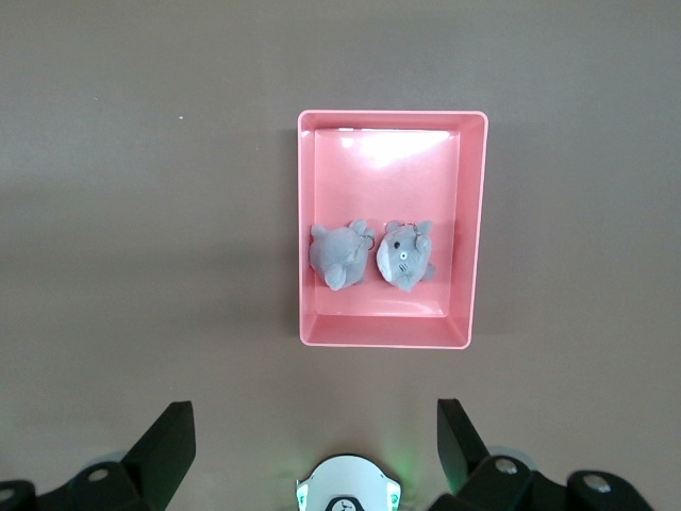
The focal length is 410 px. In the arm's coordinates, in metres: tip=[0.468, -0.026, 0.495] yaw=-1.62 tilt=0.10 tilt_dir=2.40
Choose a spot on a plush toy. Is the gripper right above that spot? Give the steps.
Plush toy: pixel (405, 249)
Going straight down, the gripper lands at: (352, 238)
Gap right in the image ≈ 0.075 m
Gap up in the image ≈ -0.013 m
Image right, in the arm's axes = (cos(yaw), sin(yaw)) = (cos(-1.62), sin(-1.62)) = (-0.049, -0.999)
Image up, in the arm's axes = (-sin(yaw), cos(yaw)) = (0.999, -0.049)
Move = gap right × image right + gap up × image up = 0.075 × (-0.049, -0.999) + (-0.013) × (0.999, -0.049) = (-0.017, -0.074) m
Goal = tip + move = (0.468, -0.026) + (-0.017, -0.074) = (0.451, -0.100) m
Distance to move = √((-0.017)² + (-0.074)²) = 0.076 m
Lined up (within 0.02 m)? 0.076 ≥ 0.02, so no
